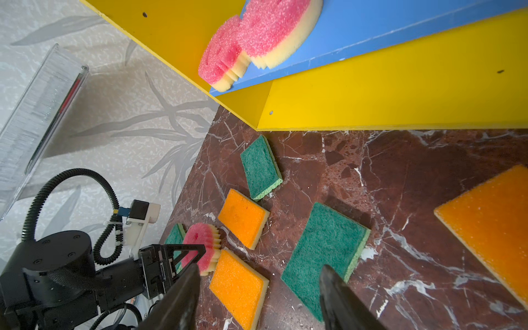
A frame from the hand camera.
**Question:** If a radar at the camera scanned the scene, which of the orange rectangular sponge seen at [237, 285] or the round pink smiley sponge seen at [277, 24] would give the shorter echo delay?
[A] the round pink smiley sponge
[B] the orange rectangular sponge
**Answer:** [A] the round pink smiley sponge

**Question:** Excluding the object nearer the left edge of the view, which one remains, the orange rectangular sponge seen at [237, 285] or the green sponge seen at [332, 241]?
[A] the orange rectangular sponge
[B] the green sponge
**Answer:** [B] the green sponge

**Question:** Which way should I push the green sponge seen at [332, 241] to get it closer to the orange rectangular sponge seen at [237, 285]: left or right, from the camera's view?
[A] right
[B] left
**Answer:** [B] left

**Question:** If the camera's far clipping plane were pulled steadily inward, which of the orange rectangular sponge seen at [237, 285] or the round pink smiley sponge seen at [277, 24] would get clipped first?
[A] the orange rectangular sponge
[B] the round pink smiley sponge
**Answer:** [A] the orange rectangular sponge

